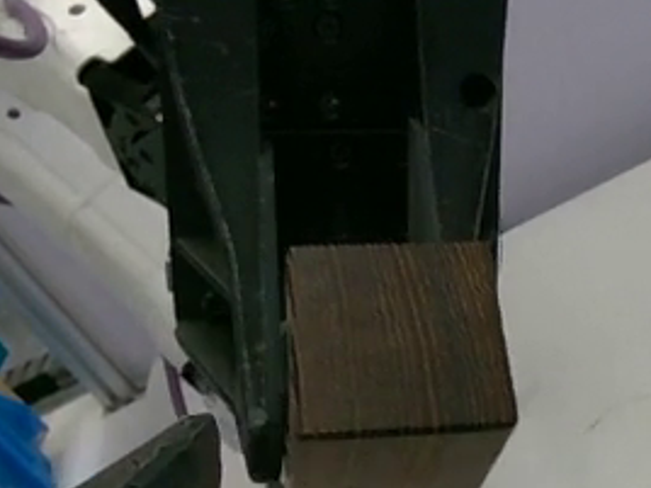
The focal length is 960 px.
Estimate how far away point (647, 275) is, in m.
0.650
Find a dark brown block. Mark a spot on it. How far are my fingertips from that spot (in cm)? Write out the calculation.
Where the fingertips would meet: at (450, 409), depth ≈ 14.9 cm
Dark brown block: at (399, 387), depth ≈ 13.0 cm
Ahead = object depth - fingertip depth = 13.0 - 14.9 = -1.9 cm
Right of the fingertips ≈ -0.7 cm
Down from the fingertips ≈ -0.5 cm
Distance = sqrt(ahead^2 + right^2 + down^2) = sqrt((-1.9)^2 + (-0.7)^2 + (-0.5)^2) = 2.1 cm
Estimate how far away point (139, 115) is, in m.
0.357
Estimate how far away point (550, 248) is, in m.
0.739
